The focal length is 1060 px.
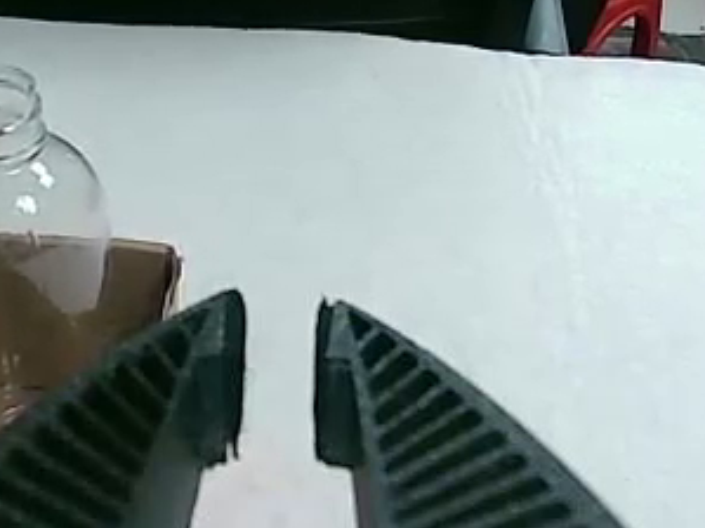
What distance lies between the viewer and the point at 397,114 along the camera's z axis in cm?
43.2

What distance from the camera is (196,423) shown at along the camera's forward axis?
0.12 meters

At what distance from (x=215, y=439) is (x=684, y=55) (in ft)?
7.75

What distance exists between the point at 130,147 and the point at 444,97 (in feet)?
0.44

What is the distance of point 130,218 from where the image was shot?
1.196 ft

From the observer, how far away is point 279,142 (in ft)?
1.34

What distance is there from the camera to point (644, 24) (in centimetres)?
156.3

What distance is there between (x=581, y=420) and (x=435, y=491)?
215 millimetres

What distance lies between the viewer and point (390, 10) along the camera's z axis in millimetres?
671

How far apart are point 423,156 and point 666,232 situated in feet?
0.30

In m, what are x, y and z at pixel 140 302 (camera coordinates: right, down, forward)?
(-0.054, 0.010, 0.270)

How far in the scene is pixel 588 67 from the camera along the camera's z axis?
473 mm

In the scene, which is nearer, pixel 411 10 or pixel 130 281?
pixel 130 281

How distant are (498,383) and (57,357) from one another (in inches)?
5.30

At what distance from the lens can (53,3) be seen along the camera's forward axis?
2.269 ft

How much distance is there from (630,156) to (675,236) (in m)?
0.05

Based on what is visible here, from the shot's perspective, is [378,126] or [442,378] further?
[378,126]

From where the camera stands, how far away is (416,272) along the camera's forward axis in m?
0.35

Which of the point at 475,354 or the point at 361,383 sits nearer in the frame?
the point at 361,383

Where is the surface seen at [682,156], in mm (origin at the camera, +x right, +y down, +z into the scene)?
(130, -43, 423)

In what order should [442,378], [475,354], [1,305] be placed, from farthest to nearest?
1. [475,354]
2. [1,305]
3. [442,378]

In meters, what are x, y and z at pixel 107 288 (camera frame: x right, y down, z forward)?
(-0.062, 0.006, 0.270)

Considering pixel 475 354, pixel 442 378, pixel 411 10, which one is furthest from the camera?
pixel 411 10
